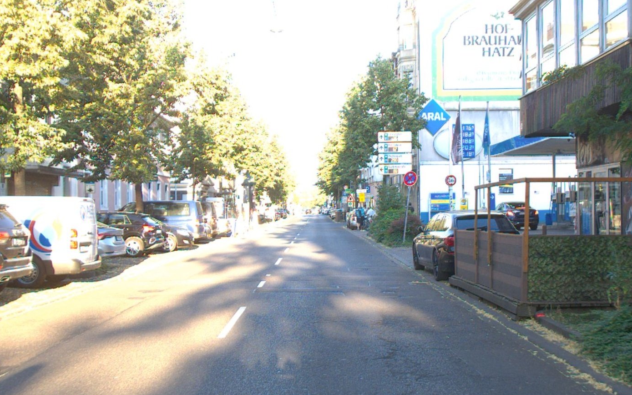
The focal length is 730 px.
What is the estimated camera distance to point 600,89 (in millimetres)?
14826

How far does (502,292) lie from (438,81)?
141 ft

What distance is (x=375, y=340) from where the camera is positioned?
28.5 feet

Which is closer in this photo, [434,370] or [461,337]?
[434,370]

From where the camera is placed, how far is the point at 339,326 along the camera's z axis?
383 inches

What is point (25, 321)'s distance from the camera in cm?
1100

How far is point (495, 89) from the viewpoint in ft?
172

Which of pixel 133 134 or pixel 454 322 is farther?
pixel 133 134

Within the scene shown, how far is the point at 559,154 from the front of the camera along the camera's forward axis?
4250 centimetres

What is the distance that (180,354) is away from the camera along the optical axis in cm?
797

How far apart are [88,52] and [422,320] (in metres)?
12.4

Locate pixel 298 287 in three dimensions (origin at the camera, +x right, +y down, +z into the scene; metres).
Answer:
(-0.35, 1.73, 14.75)

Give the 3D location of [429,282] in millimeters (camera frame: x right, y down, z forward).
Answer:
(2520, 1796, 16228)

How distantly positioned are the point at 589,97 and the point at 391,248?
45.7 ft

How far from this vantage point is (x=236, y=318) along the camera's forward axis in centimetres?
1032

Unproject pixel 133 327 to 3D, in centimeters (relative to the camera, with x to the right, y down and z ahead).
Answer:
(-250, 170, 1018)

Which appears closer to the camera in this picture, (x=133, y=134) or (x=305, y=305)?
(x=305, y=305)

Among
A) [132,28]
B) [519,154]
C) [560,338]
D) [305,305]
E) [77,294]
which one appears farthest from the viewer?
[519,154]

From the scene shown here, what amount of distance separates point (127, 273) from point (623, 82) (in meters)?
13.1

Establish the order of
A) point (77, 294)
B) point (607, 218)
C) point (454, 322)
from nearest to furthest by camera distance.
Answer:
1. point (454, 322)
2. point (77, 294)
3. point (607, 218)

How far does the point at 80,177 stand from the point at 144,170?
20.7 feet

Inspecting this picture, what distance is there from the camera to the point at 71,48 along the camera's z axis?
16530 mm

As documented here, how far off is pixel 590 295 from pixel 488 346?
248cm
